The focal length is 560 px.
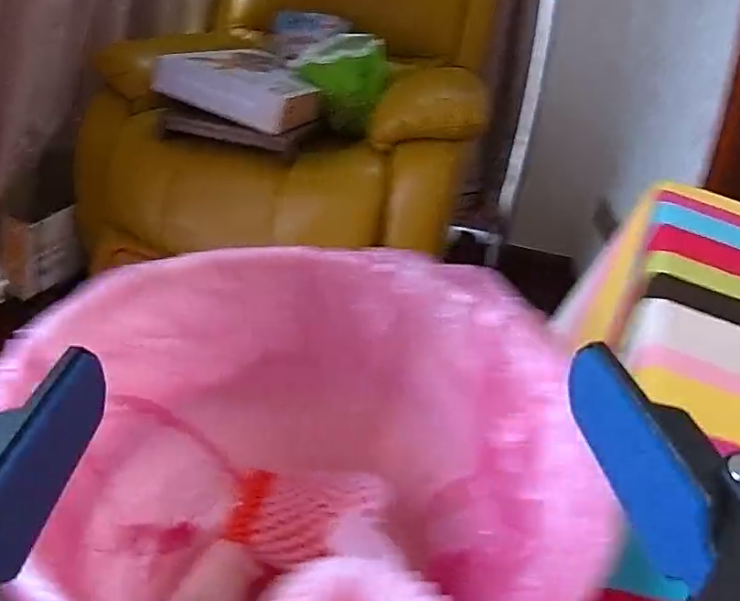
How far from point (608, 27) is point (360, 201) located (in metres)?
1.01

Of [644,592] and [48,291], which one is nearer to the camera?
[644,592]

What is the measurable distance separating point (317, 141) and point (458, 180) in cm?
30.6

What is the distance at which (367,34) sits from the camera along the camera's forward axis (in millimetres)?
1450

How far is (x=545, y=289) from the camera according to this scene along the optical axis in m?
1.78

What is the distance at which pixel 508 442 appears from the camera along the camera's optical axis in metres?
0.23

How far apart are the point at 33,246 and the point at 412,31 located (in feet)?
3.74

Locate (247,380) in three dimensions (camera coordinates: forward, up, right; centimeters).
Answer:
(32.4, -4.9, -7.1)

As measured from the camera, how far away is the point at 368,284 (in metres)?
0.28

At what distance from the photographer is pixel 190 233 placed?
108.3 centimetres

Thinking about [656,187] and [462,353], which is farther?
[656,187]

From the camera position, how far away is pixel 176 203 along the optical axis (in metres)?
1.07

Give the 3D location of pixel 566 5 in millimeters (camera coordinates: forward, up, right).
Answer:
(1415, 841, 596)

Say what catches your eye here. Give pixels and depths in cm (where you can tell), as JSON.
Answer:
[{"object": "yellow armchair", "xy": [285, 160], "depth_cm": 105.1}, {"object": "pink liner", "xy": [304, 325], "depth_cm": 30.6}, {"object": "red-orange net", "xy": [304, 517]}]

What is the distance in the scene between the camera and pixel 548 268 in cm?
186.4

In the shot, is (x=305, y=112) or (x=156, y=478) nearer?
(x=156, y=478)

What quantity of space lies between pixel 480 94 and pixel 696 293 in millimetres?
905

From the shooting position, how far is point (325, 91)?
3.734 ft
